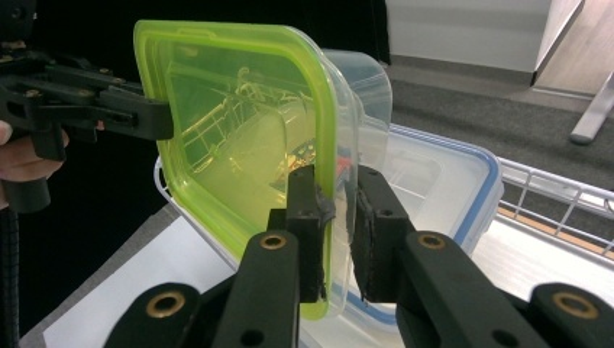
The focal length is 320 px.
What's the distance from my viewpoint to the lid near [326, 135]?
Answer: roughly 0.3 feet
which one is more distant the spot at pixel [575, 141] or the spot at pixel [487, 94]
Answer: the spot at pixel [487, 94]
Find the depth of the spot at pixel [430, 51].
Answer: roughly 5.8 feet
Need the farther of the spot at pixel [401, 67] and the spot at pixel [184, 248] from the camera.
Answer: the spot at pixel [401, 67]
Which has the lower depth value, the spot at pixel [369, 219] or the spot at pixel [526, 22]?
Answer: the spot at pixel [369, 219]
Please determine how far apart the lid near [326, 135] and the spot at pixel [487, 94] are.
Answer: roughly 5.8 feet
